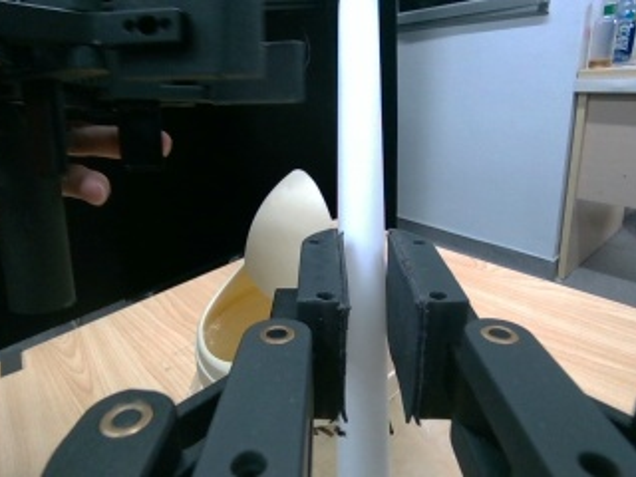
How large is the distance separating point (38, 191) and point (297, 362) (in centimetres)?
18.3

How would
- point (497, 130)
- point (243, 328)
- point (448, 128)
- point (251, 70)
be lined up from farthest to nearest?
point (448, 128), point (497, 130), point (243, 328), point (251, 70)

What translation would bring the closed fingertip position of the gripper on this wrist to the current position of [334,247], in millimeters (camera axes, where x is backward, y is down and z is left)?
(21, -7, 8)

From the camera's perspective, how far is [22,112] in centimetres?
18.0

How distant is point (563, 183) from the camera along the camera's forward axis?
1418 mm

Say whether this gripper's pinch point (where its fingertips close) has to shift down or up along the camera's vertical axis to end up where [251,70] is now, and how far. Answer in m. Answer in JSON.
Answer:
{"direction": "up", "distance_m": 0.058}

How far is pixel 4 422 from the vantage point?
0.420 m

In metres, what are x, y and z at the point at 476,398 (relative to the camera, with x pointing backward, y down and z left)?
(-0.065, 0.024, -0.024)

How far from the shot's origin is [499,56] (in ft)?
4.744

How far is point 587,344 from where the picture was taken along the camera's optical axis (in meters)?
0.407

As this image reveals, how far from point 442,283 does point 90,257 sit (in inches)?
51.19

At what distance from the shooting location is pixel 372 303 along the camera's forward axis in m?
0.096

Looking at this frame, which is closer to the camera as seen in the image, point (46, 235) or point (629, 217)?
point (46, 235)

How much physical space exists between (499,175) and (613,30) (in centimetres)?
54.9

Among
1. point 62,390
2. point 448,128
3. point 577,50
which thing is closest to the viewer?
point 62,390

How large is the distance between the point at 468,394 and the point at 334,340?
0.076 feet

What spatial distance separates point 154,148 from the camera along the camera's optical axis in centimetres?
22.2

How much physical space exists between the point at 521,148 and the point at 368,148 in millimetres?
1589

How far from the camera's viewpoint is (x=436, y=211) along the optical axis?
1.901 meters

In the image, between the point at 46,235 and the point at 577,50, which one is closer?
the point at 46,235

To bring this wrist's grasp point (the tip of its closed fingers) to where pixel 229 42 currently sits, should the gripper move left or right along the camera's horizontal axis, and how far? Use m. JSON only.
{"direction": "left", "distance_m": 0.036}

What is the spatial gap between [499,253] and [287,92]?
1.691m

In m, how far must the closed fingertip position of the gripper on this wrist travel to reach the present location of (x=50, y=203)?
0.161

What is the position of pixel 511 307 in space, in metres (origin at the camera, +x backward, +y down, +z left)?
(-0.477, 0.077, -0.217)

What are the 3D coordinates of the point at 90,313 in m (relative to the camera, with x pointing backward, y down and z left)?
(-1.240, 0.213, 0.650)

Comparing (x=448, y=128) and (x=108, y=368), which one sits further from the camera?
(x=448, y=128)

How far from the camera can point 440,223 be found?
74.96 inches
